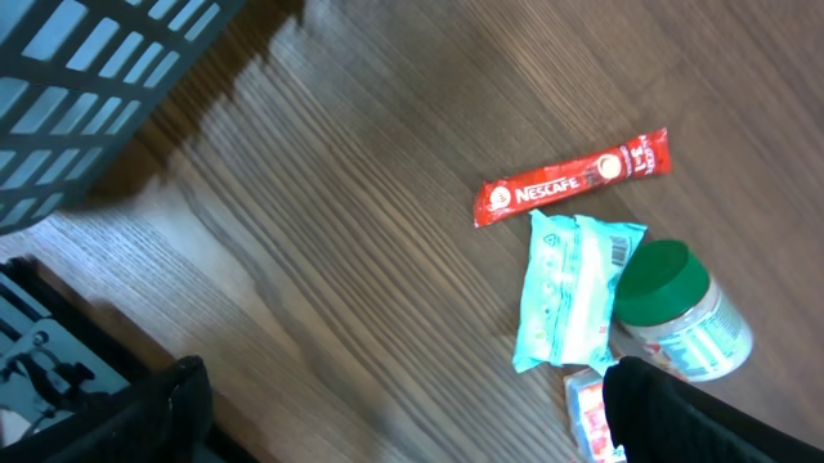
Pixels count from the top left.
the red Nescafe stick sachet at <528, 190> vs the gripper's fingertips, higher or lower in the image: higher
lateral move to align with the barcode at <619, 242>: 14.7 centimeters to the right
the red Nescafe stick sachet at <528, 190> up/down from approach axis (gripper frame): 3.6 centimeters down
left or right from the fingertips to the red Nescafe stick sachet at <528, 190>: right
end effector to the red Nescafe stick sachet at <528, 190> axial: 21.8 centimeters
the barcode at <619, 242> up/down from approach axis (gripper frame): 6.4 centimeters down
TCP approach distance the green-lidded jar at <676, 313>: 14.8 centimeters
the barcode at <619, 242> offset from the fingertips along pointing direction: 19.0 centimeters
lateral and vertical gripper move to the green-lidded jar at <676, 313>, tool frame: 17.1 centimeters to the right, 9.3 centimeters down
